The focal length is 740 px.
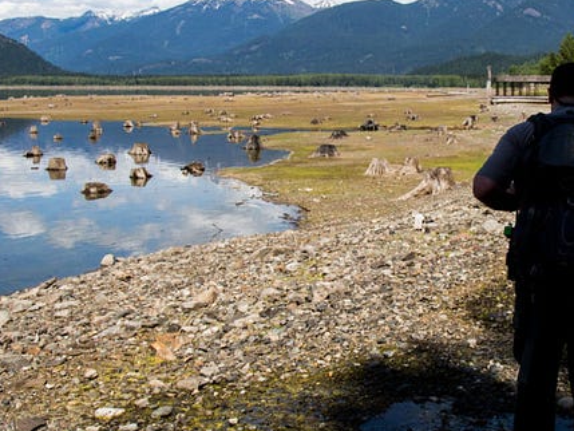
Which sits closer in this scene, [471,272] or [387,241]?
[471,272]

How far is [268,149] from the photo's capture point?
64479mm

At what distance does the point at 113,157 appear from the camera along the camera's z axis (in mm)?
59275

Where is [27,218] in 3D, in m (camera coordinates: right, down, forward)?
(-12.28, 0.16, 36.16)

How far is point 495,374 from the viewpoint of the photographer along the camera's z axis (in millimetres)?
10198

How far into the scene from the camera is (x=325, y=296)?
13916 millimetres

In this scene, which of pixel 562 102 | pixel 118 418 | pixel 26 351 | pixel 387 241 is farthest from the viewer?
pixel 387 241

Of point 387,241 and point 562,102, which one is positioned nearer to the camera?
point 562,102

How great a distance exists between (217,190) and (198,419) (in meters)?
32.6

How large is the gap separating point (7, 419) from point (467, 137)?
2045 inches

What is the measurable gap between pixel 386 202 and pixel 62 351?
20.9 m

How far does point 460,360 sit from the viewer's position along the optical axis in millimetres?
10822

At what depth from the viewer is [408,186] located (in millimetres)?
36224

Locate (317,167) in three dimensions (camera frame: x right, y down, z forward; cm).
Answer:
(197, -300, 4707)

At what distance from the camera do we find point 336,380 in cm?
1049

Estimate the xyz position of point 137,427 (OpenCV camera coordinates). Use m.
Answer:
(-1.85, 2.63, 9.32)

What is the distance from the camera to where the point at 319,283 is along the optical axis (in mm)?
14738

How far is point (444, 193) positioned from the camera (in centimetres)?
3083

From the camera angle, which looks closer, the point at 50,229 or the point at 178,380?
the point at 178,380

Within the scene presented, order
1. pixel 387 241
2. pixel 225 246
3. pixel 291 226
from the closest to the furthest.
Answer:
pixel 387 241, pixel 225 246, pixel 291 226

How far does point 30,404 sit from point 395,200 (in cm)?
2327

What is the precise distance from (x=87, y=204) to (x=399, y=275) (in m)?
27.8

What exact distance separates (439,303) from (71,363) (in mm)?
6411
